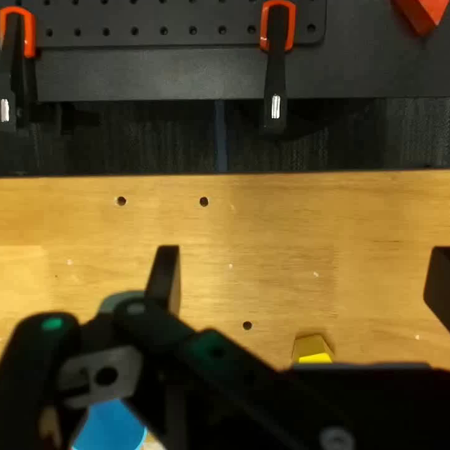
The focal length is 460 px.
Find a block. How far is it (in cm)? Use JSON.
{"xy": [312, 350], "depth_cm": 43.4}
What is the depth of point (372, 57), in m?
0.409
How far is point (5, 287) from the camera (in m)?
0.469
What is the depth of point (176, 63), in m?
0.421
